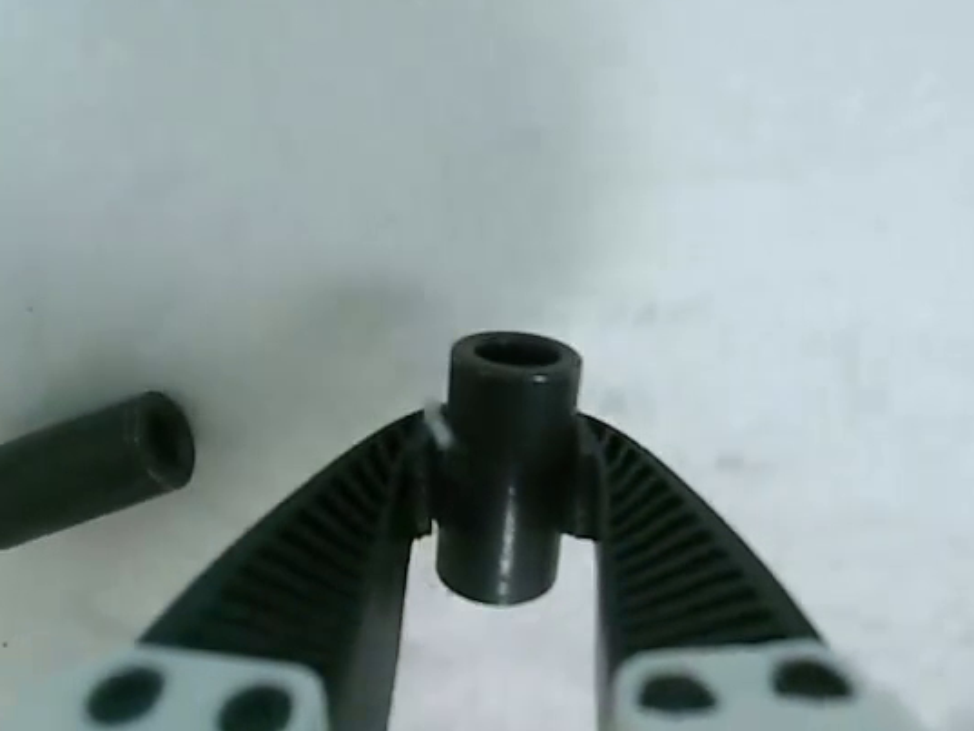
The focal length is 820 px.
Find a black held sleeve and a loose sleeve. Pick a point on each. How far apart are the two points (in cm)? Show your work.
Black held sleeve: pixel (512, 488), depth ~ 11.2 cm
Loose sleeve: pixel (78, 467), depth ~ 12.6 cm
Difference across the image ~ 6.7 cm
Depth difference = 12.6 - 11.2 = 1.4 cm
Straight-line distance = sqrt(difference across the image**2 + depth difference**2) = sqrt(6.7**2 + 1.4**2) = 6.8 cm
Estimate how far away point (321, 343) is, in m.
0.134
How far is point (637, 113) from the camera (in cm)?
12.3
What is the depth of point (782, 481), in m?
0.139
